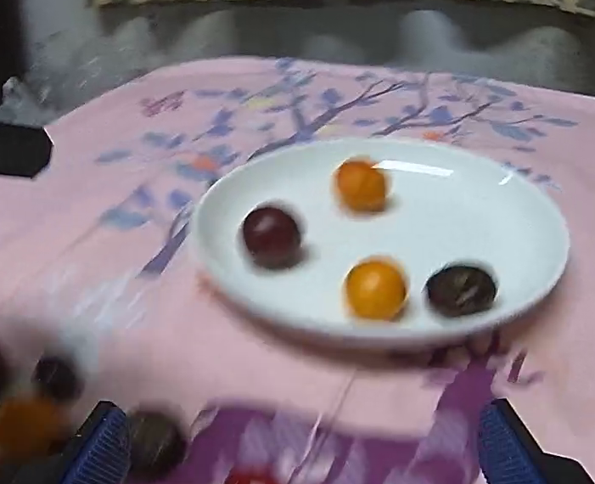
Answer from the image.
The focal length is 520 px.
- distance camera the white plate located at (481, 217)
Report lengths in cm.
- I'd say 37.7 cm.
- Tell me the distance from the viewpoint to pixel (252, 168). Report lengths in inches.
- Pixel (252, 168) sits about 16.6 in away.
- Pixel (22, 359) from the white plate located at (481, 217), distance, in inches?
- Just about 13.2 in.
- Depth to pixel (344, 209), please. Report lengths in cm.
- Close to 40.5 cm.
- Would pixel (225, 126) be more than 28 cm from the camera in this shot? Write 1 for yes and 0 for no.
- 1
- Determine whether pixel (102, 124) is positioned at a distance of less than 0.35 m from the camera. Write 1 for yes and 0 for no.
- 0
